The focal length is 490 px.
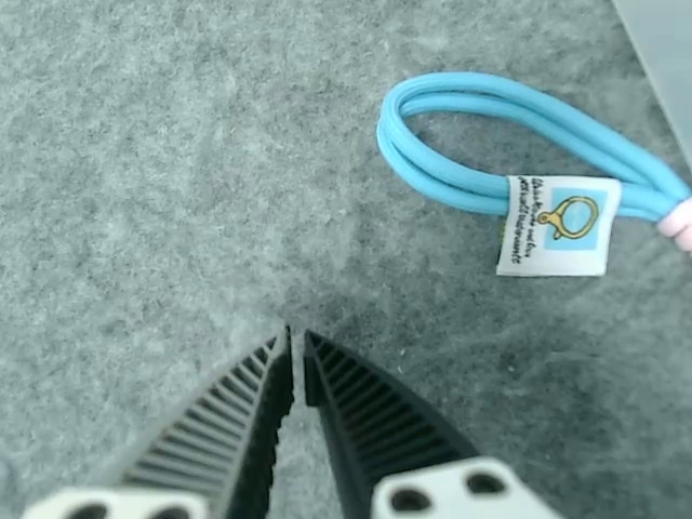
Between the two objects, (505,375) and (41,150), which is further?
(41,150)

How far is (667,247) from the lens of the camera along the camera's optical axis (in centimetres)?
13.3

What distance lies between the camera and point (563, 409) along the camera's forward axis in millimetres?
130

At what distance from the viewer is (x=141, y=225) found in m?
0.173

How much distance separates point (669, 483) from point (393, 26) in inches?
6.14

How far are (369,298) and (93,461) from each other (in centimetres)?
10.3

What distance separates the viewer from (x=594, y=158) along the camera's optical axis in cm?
13.9

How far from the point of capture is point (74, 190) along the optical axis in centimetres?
18.2

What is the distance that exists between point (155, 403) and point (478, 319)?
0.104 m

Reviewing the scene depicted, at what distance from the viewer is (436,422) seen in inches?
3.54

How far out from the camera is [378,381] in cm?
10.4

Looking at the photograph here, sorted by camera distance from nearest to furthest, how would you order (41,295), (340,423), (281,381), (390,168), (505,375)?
(340,423) < (281,381) < (505,375) < (390,168) < (41,295)

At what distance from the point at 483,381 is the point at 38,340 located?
0.150 metres

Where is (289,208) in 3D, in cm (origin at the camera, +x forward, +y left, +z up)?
(16.0, 1.8, 1.7)

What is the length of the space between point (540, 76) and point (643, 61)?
29 mm

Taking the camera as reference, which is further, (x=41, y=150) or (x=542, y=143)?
(x=41, y=150)

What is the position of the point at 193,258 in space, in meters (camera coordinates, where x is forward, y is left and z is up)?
(0.165, 0.051, 0.000)

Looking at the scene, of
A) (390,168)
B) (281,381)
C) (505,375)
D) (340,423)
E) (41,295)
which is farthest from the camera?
(41,295)

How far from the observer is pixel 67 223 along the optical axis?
7.06 inches

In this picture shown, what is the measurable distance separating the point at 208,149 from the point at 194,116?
1.5 cm

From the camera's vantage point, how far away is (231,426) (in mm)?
92

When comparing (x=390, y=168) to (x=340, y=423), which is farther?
(x=390, y=168)

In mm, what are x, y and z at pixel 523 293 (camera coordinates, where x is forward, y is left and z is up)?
(138, -51, -9)
